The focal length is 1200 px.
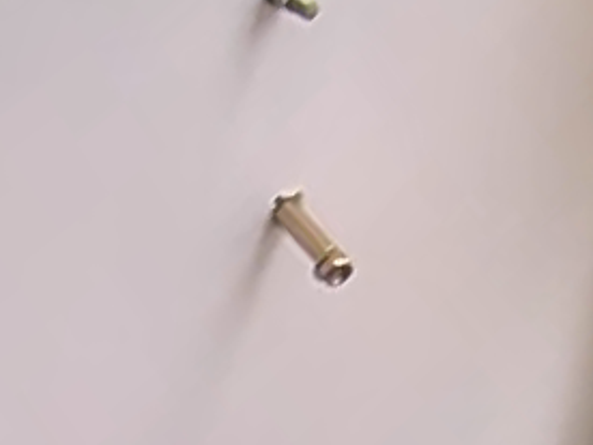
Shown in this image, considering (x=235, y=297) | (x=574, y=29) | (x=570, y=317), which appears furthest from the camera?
(x=570, y=317)

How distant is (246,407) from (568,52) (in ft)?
1.06

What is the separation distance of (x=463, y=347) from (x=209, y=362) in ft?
0.89

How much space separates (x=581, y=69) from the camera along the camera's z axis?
817 mm

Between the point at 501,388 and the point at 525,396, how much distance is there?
22mm

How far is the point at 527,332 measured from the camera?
3.030ft

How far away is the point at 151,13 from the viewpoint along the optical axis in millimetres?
560

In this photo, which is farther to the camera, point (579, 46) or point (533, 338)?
point (533, 338)

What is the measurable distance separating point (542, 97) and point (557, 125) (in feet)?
0.07

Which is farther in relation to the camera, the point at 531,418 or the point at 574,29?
the point at 531,418

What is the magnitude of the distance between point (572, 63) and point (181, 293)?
1.061 feet

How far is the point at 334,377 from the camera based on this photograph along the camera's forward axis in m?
0.85

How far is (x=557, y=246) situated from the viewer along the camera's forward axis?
89.1cm

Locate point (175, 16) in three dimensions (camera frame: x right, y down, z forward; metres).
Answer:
(-0.056, -0.095, 0.560)

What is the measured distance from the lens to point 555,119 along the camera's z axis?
84.6 centimetres

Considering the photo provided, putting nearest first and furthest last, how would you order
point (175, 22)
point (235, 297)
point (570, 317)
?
point (175, 22)
point (235, 297)
point (570, 317)

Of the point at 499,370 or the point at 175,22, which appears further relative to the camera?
the point at 499,370

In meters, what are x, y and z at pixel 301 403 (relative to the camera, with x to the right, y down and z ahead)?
(0.004, 0.128, 0.854)

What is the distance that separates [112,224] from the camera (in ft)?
2.06

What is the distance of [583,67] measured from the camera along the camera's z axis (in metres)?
0.82

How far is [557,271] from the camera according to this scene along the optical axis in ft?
2.95

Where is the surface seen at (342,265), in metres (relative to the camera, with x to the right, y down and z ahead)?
(0.023, 0.021, 0.598)

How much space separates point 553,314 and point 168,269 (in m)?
0.37
